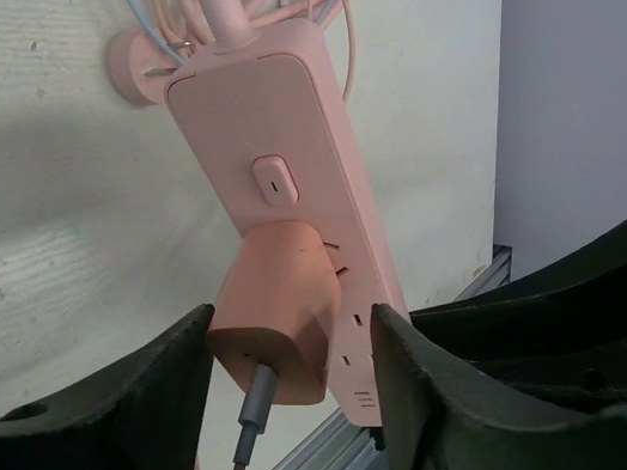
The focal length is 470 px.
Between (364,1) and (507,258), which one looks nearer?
(364,1)

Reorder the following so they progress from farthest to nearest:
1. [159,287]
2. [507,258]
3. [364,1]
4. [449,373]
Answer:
1. [507,258]
2. [364,1]
3. [159,287]
4. [449,373]

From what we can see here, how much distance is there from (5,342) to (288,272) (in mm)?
150

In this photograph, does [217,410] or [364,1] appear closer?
[217,410]

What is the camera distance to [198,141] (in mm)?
135

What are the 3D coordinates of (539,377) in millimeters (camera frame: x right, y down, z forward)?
(89, 57, 183)

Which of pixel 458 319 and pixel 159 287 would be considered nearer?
pixel 458 319

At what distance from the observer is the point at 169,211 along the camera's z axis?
25.7 centimetres

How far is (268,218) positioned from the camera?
15.1 centimetres

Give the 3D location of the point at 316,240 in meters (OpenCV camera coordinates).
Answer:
(0.001, 0.002, 0.150)

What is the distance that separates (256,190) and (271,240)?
16 millimetres

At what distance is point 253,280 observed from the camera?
13.5 centimetres

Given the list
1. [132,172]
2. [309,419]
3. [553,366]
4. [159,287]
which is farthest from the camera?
[309,419]

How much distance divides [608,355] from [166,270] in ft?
0.704

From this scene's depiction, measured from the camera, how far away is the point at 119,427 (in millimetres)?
74

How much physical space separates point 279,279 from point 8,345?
0.486 ft

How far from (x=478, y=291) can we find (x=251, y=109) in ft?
1.904

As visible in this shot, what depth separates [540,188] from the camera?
0.668m

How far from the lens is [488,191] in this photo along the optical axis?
63.1 cm

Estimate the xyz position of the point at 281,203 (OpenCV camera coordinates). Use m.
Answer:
(-0.010, -0.010, 0.144)

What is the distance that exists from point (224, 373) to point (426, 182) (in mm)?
291

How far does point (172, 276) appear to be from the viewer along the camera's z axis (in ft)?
0.870

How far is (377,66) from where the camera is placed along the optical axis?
0.386 m
